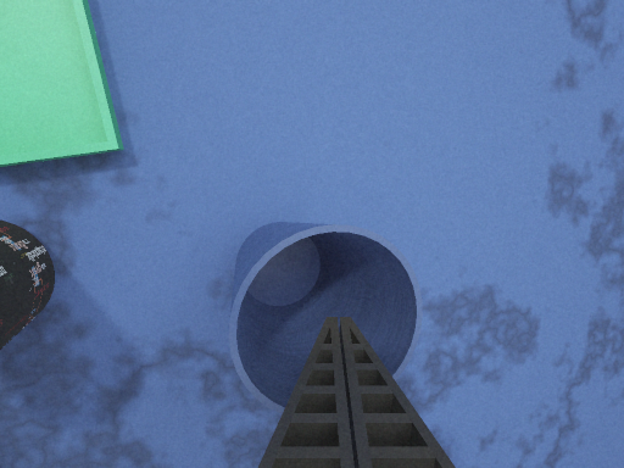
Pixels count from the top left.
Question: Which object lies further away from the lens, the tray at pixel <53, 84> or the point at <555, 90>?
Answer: point at <555, 90>

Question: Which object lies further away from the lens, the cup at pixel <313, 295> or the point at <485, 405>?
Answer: point at <485, 405>

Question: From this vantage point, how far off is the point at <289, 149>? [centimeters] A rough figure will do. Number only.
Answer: 26

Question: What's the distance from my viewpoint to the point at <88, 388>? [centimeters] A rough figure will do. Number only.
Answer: 25

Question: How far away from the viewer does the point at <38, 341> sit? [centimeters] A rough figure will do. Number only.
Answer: 24

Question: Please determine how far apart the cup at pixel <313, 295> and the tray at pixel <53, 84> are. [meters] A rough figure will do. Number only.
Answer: 0.20

